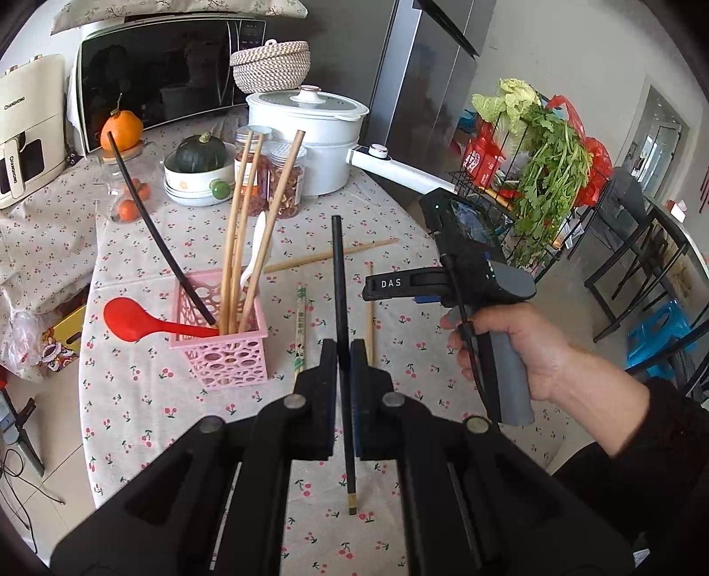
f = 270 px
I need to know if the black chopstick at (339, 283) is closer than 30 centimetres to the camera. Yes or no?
Yes

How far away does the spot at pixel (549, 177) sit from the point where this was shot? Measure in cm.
29.8

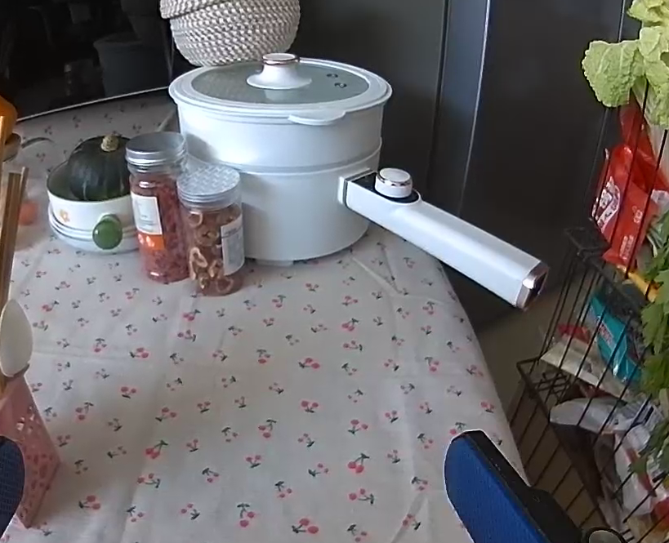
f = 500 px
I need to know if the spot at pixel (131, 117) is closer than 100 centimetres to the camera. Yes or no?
Yes

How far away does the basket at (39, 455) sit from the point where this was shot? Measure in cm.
28.4

